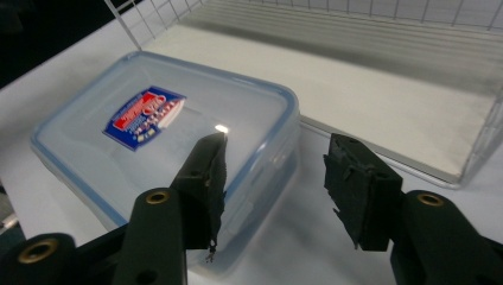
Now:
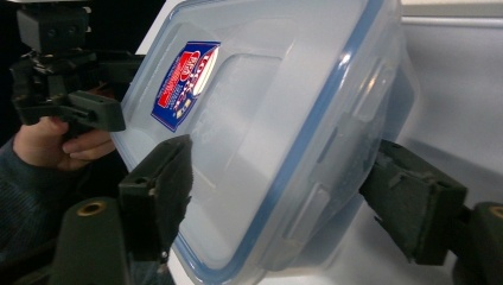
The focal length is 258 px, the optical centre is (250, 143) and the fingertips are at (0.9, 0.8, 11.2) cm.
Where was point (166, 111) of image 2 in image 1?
[124, 133]
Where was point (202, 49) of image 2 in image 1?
[167, 96]
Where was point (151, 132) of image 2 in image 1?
[102, 148]
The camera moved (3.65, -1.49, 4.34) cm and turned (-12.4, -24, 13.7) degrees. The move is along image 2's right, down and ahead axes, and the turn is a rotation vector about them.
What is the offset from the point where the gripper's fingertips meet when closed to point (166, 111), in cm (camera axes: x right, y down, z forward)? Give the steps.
Match in image 1: (124, 133)
Lens distortion: small
Corrected for the turn = (124, 133) rotated by (12.4, 24, -13.7) degrees = (234, 95)
Parallax in x = 234 - 166 = 68 px
Pixels from centre = 234 - 250 = -16 px
Depth = (focal length × move right - pixels from centre × move ahead) / parallax = (258 × 3.65 - (-16) × 4.34) / 68 = (941.7 - (-69.44)) / 68 = 1011.14 / 68 = 14.9 cm
Right of the camera = (x - centre x) × depth / focal length = (166 - 250) × 14.9 / 258 = -4.9 cm
Down from the camera = (y - centre y) × depth / focal length = (111 - 143) × 14.9 / 258 = -1.8 cm
From the fingertips = (right, down, depth) - fingertips = (-4.9, -1.8, 14.9) - (0.9, 0.8, 11.2) = (-5.8, -2.6, 3.7) cm
Would the fingertips close on that exact spot? no
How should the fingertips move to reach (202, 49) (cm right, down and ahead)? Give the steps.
Match in image 1: (167, 96)
Lens distortion: small
Corrected for the turn = (167, 96) rotated by (12.4, 24, -13.7) degrees = (260, 48)
Parallax in x = 260 - 202 = 58 px
Pixels from centre = 260 - 250 = 10 px
Depth = (focal length × move right - pixels from centre × move ahead) / parallax = (258 × 3.65 - 10 × 4.34) / 58 = (941.7 - 43.4) / 58 = 898.3 / 58 = 15.5 cm
Right of the camera = (x - centre x) × depth / focal length = (202 - 250) × 15.5 / 258 = -2.9 cm
Down from the camera = (y - centre y) × depth / focal length = (49 - 143) × 15.5 / 258 = -5.6 cm
From the fingertips = (right, down, depth) - fingertips = (-2.9, -5.6, 15.5) - (0.9, 0.8, 11.2) = (-3.8, -6.4, 4.3) cm
Would the fingertips close on that exact spot? no
